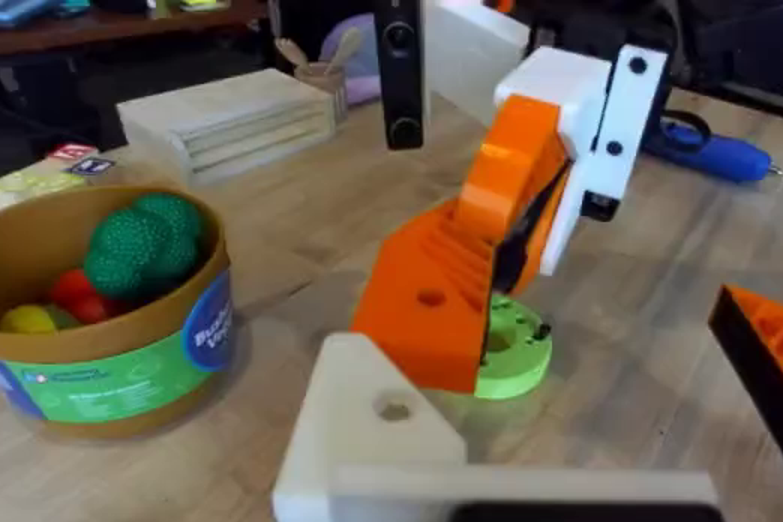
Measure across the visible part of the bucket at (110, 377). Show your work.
Actual size ≈ 15.4 cm
Opposite edges: (111, 186), (111, 437)
Apparent size = 437 − 186 = 251 px
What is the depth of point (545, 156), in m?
0.187
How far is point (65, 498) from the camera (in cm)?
28.7
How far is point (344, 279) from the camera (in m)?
0.444
